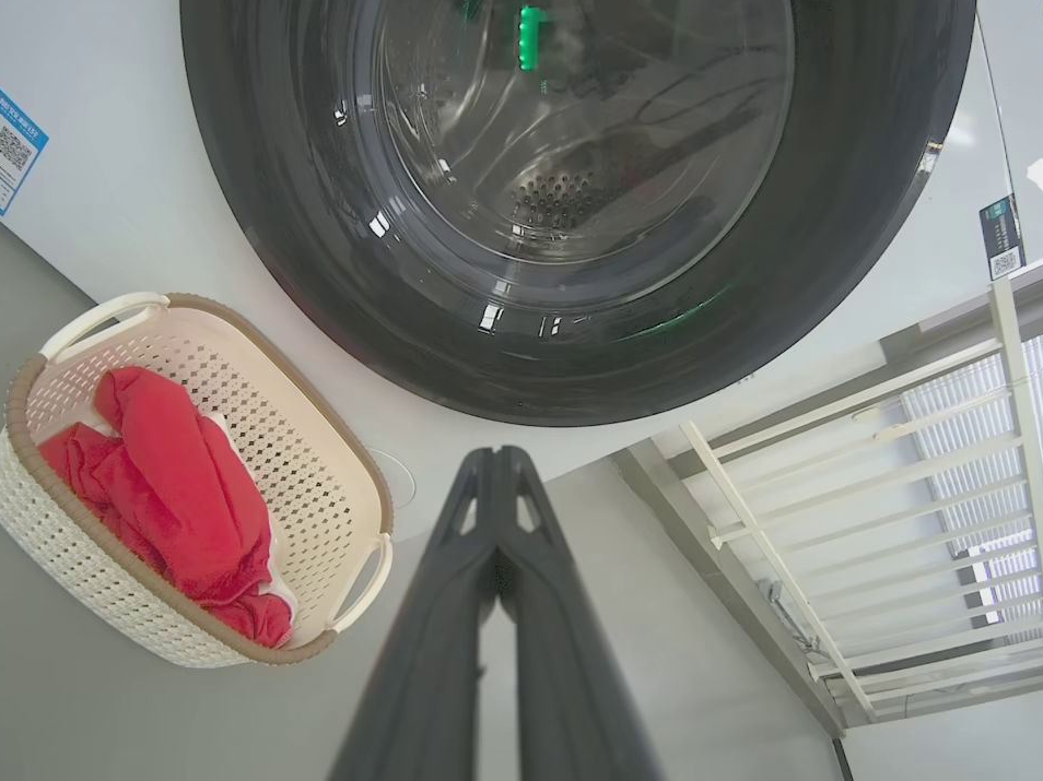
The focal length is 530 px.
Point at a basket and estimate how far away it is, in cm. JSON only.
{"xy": [186, 336], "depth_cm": 47.1}
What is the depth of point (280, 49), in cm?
33.3
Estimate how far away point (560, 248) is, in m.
0.450
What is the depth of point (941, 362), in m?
1.391
